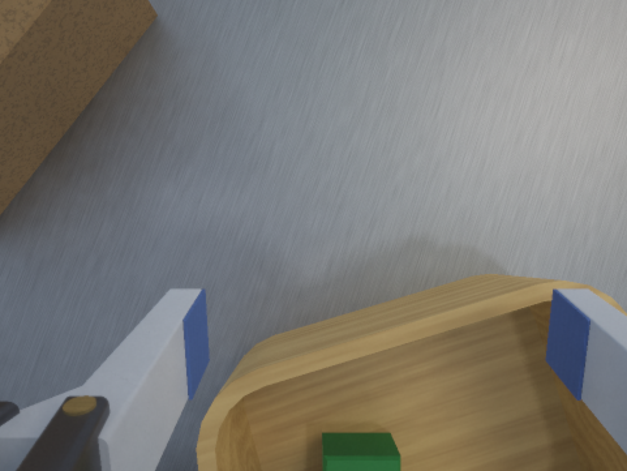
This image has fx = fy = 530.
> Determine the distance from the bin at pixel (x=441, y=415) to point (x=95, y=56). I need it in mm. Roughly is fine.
194 mm
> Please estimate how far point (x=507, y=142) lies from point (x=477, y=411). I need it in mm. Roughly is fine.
110 mm
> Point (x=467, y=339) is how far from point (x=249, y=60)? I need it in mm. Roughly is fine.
146 mm
